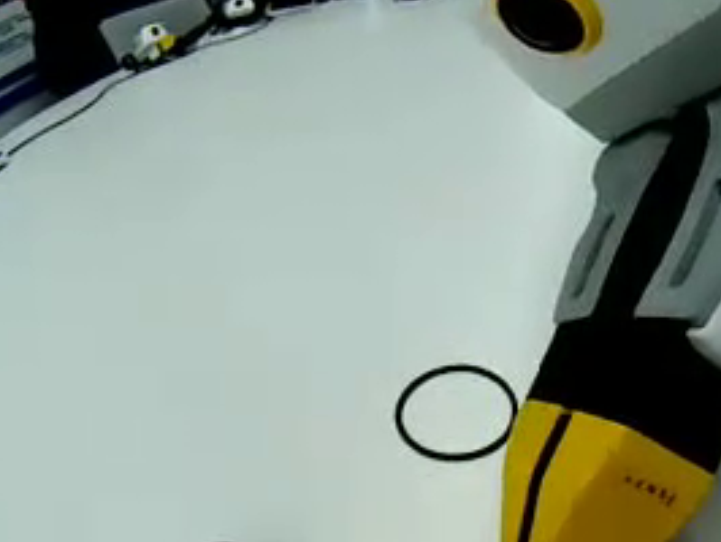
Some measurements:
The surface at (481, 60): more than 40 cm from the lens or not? yep
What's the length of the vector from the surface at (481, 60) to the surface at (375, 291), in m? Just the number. 0.453
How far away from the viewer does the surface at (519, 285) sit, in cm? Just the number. 24.9
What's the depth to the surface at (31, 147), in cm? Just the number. 77.2
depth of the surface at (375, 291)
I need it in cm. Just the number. 26.3
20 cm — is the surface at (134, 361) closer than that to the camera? nope
